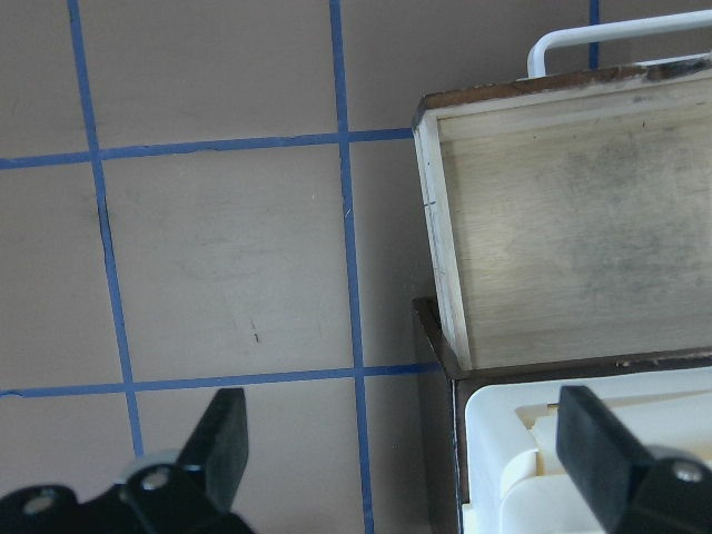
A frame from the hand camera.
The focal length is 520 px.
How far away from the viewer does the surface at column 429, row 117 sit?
33.3 centimeters
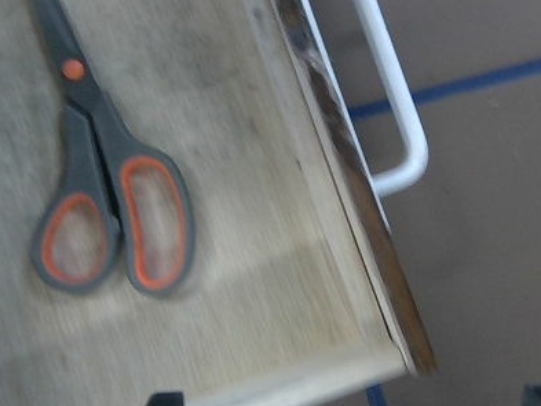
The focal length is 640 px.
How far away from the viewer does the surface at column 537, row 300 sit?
41.1 centimeters
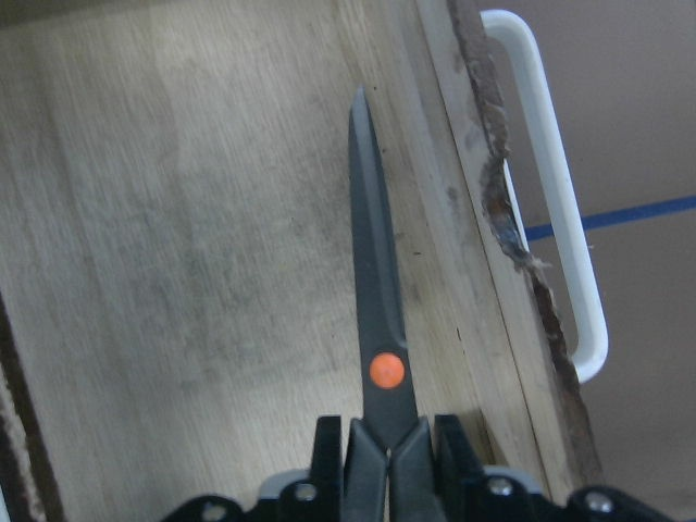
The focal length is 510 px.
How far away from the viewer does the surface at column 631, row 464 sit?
37.9 centimeters
